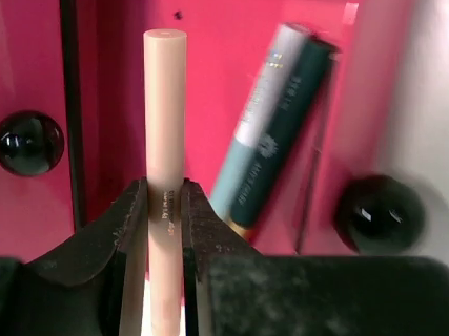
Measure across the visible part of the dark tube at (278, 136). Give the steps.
Actual span ≈ 1.2 cm
Edge pixels: (265, 131), (292, 143)
Span in the image = √((292 - 265)² + (143 - 131)²) = 30 px
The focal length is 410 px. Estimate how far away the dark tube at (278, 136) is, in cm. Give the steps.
Distance = focal length × actual span / span in the image = 410 × 1.2 / 30 = 16.4 cm
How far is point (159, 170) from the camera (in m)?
0.130
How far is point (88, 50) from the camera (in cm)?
23.1
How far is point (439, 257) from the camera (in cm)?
15.4
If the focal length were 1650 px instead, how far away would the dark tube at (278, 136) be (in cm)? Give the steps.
Distance = focal length × actual span / span in the image = 1650 × 1.2 / 30 = 66.0 cm
